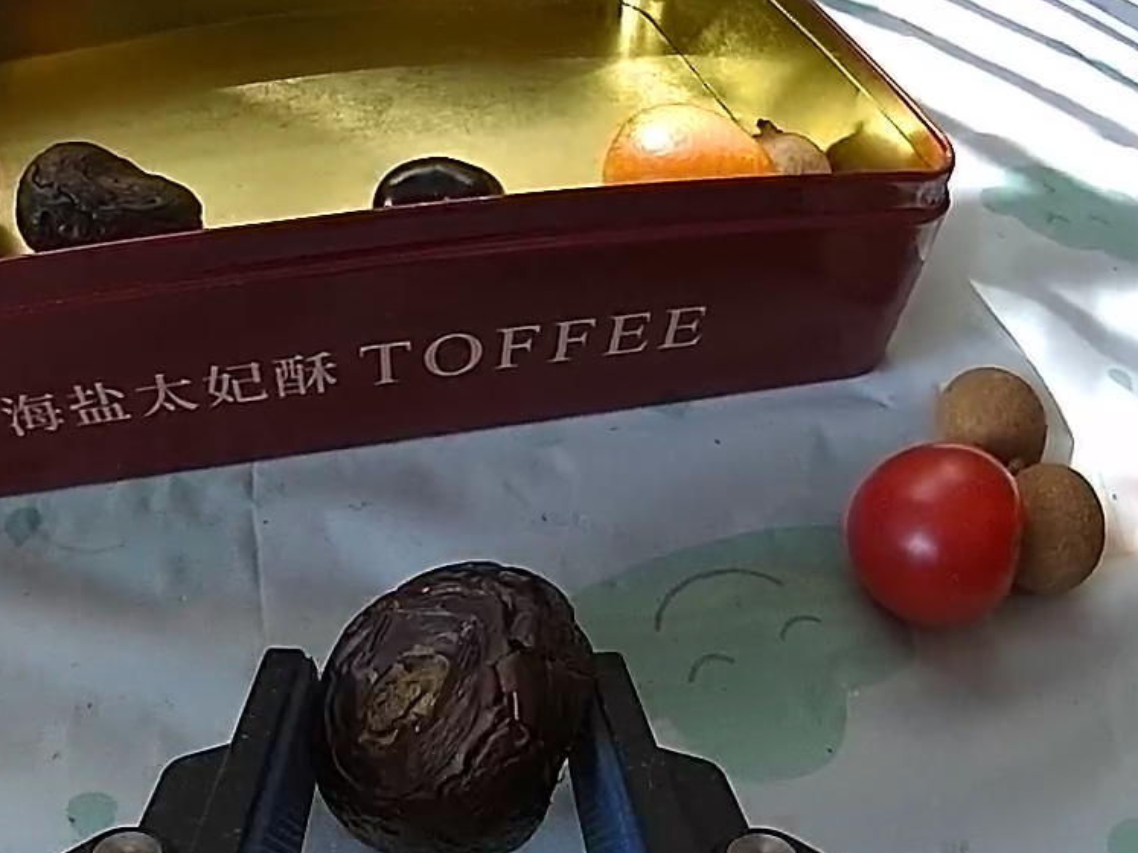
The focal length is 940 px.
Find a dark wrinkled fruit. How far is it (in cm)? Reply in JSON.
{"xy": [454, 690], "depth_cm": 9.8}
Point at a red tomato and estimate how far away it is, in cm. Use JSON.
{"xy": [937, 518], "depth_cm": 13.2}
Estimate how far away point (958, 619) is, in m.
0.134
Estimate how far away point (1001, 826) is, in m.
0.121
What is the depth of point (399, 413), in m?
0.164
